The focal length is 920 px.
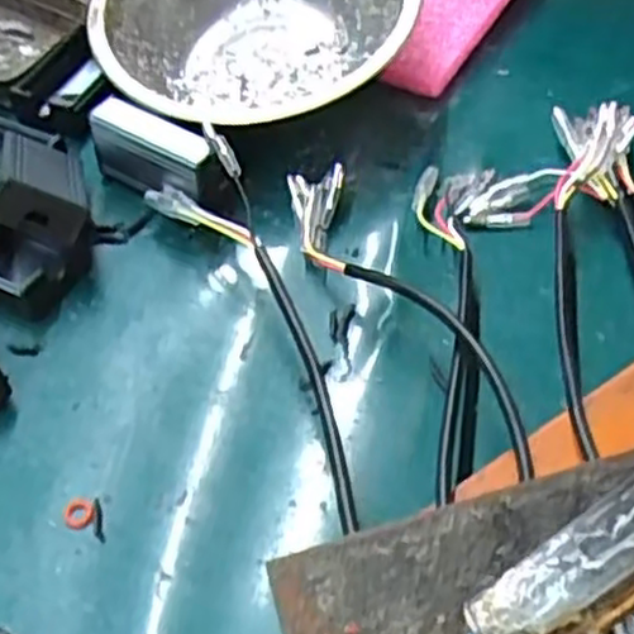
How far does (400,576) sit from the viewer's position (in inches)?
8.08

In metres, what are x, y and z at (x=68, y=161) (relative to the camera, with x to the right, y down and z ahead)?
(-0.091, -0.057, 0.341)

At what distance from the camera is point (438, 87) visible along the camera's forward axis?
0.382 metres

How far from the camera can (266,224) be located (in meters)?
0.340

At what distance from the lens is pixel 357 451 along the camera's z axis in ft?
0.908

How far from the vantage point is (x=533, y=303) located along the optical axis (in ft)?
1.029

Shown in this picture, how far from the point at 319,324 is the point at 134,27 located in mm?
161

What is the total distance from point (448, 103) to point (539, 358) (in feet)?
0.433

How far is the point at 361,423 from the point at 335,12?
0.650ft

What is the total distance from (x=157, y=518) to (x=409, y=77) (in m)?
0.215

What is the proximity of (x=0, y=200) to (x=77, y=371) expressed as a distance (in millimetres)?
60

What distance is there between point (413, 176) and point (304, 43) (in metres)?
0.084

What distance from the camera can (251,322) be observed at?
12.21 inches

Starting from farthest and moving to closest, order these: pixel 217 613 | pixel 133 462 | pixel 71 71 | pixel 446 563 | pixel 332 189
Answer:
pixel 71 71 > pixel 332 189 > pixel 133 462 > pixel 217 613 > pixel 446 563

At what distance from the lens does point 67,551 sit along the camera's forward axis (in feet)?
0.855

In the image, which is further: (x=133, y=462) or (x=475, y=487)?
(x=133, y=462)

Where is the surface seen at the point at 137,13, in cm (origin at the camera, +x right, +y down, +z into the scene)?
(-7.5, -12.7, 38.3)

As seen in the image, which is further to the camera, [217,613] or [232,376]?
[232,376]

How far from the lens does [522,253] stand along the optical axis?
0.327 metres

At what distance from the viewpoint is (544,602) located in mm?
169

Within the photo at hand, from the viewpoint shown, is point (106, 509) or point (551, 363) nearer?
point (106, 509)

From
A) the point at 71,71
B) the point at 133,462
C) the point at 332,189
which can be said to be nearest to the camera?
the point at 133,462

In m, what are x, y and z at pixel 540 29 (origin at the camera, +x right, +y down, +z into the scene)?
(0.102, -0.131, 0.413)
